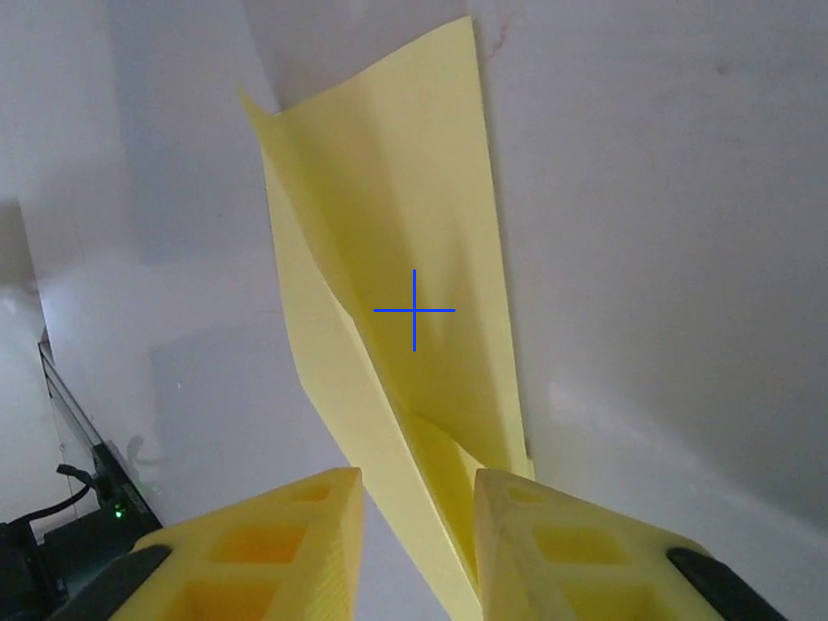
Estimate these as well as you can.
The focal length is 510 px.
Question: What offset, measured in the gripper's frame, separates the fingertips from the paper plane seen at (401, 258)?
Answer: You'd move 0.2 in left, 0.9 in up and 2.5 in forward.

